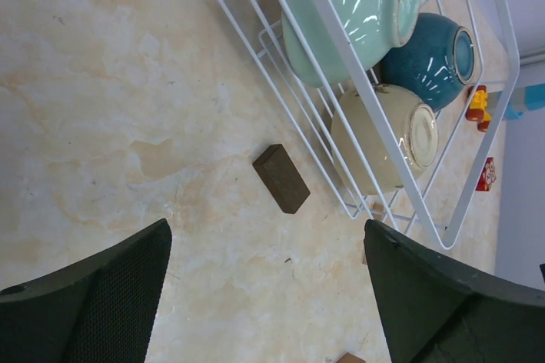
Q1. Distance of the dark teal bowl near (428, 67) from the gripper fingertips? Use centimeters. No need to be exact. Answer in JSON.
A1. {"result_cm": 29}

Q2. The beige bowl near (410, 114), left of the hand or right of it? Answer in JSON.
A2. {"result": "right"}

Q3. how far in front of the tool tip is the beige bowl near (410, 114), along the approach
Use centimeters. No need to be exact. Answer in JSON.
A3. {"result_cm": 15}

